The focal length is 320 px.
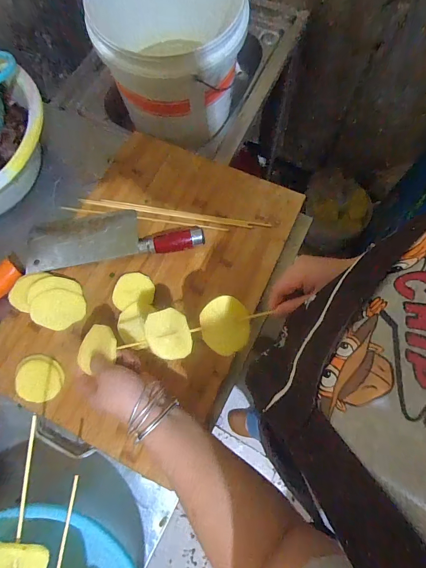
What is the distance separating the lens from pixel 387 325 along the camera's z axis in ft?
0.641

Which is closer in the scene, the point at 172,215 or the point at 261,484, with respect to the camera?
the point at 261,484

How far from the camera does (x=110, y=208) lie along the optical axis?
0.576 meters

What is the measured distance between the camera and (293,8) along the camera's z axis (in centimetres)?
93.3

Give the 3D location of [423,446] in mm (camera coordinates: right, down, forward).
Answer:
(98, 76, 149)

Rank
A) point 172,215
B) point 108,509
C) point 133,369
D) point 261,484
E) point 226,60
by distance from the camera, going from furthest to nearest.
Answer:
point 226,60
point 172,215
point 108,509
point 133,369
point 261,484

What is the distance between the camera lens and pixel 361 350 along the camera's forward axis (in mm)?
199

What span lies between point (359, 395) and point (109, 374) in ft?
0.929

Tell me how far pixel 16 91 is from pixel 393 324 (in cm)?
75.8

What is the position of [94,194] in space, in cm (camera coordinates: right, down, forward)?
(-21.9, -16.5, 58.8)

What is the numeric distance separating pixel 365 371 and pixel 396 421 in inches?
1.26

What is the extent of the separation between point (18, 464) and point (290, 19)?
1.208 meters

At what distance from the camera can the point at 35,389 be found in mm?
464

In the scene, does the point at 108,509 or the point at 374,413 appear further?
the point at 108,509

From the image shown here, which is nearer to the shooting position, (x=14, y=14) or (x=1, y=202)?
(x=1, y=202)

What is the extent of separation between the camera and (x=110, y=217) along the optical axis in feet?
1.817

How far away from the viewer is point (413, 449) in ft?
0.494

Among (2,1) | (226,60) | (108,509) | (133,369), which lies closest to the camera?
(133,369)

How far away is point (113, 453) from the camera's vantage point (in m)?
0.449

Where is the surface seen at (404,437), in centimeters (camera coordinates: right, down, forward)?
(9.4, 7.5, 15.6)

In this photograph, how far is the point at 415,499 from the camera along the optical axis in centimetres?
14.0

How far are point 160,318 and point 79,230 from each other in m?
0.264

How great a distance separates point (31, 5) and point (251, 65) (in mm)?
629
